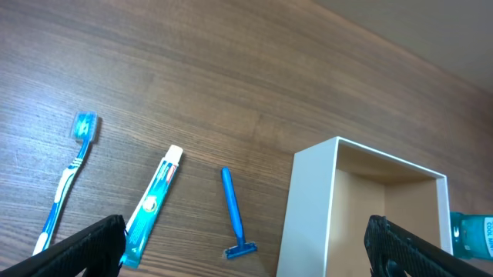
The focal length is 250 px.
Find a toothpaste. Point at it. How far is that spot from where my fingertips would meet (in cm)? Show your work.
Where the fingertips would meet: at (244, 227), depth ≈ 9.5 cm
Toothpaste: at (139, 225), depth ≈ 28.2 cm
Forward = object depth - fingertip depth = 28.2 - 9.5 = 18.7 cm
Right of the fingertips ≈ -12.1 cm
Down from the fingertips ≈ 6.5 cm
Distance = √(forward² + right² + down²) = √(18.7² + (-12.1)² + 6.5²) = 23.2 cm
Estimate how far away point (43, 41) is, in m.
0.313
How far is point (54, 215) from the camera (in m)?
0.262
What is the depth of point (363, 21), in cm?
51.8
